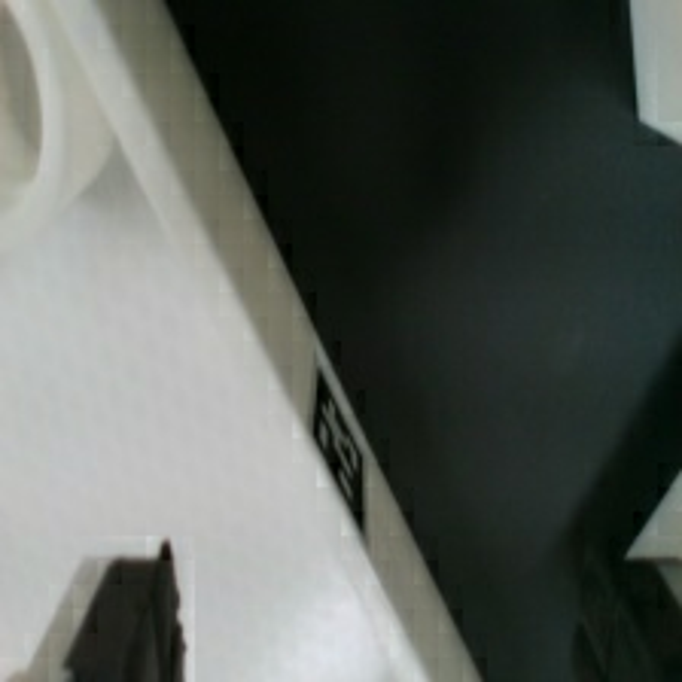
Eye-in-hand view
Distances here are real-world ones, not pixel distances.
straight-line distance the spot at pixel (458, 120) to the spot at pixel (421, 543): 7.2 centimeters
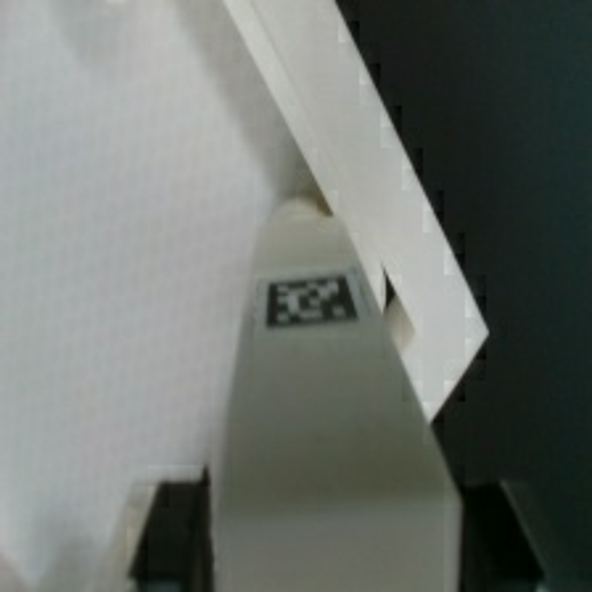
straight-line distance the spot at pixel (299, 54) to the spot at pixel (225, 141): 4.3 centimeters
